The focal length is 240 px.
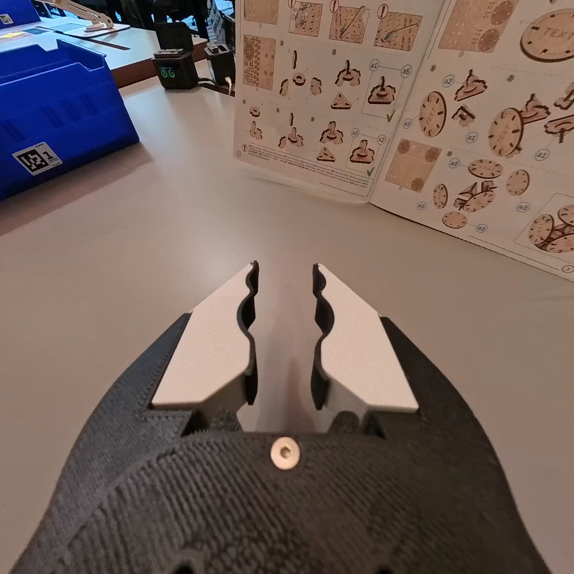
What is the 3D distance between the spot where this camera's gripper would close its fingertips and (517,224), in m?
0.198

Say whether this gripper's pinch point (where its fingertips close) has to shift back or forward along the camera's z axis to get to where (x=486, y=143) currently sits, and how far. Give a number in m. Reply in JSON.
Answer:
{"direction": "forward", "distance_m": 0.036}

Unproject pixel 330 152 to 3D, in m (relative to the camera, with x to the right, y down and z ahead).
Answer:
(0.045, -0.142, 0.253)

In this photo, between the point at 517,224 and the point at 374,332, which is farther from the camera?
the point at 517,224

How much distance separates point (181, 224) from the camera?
0.267 metres

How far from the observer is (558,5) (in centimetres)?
14.5

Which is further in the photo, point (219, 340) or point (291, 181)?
point (291, 181)

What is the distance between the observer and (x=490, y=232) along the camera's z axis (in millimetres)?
210

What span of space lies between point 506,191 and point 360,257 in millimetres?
123

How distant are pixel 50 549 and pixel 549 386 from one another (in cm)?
23.5

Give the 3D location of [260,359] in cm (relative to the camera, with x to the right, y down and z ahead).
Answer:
(-2.0, 5.3, 17.6)

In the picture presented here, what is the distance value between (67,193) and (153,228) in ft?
0.541

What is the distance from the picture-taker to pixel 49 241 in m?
0.267

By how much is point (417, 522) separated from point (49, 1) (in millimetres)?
1325

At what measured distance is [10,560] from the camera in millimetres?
125

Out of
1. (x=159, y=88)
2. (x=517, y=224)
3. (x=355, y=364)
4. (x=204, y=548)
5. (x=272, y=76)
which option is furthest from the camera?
(x=159, y=88)

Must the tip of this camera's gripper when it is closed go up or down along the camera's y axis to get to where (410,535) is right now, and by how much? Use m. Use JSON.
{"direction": "down", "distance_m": 0.056}

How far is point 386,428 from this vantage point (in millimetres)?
58

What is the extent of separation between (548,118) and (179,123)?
18.93 inches

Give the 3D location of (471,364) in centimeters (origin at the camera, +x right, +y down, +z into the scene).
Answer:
(12.5, 5.3, 16.3)

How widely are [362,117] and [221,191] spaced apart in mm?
173

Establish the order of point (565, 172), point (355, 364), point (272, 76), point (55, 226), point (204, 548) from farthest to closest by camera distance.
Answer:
point (55, 226) → point (272, 76) → point (565, 172) → point (355, 364) → point (204, 548)

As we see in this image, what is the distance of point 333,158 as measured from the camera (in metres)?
0.255

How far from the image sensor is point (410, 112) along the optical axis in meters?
0.207

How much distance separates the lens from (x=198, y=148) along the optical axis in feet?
1.193

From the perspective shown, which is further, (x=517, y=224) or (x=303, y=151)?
(x=303, y=151)

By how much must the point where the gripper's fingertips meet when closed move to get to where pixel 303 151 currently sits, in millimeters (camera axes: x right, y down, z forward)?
(18, -135, 113)
